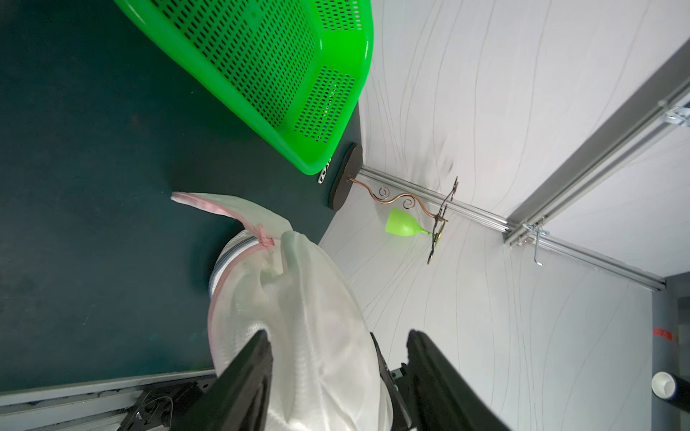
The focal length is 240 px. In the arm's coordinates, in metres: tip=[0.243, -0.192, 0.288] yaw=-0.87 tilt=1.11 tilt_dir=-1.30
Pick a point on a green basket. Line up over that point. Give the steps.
Green basket: pixel (279, 57)
Where the gripper would land: (20, 137)
Error right in the image: about 0.289 m
Error up in the image: about -0.032 m (measured in the arm's xy plane; from this camera angle, the point appears above the landing spot)
Image right, in the arm's axes = (cos(yaw), sin(yaw)) = (cos(-0.87), sin(-0.87)) = (0.645, -0.764)
Image up, in the arm's axes = (-sin(yaw), cos(yaw)) = (0.764, 0.645)
Move = error right * image right + error up * image up = 0.289 * (0.645, -0.764) + (-0.032) * (0.764, 0.645) = (0.162, -0.241) m
New position = tip + move = (0.243, -0.192) + (0.162, -0.241) = (0.405, -0.433) m
Distance to move = sqrt(0.162^2 + (-0.241)^2) = 0.290 m
Lined up already (within 0.02 m)? 0.290 >= 0.02, so no
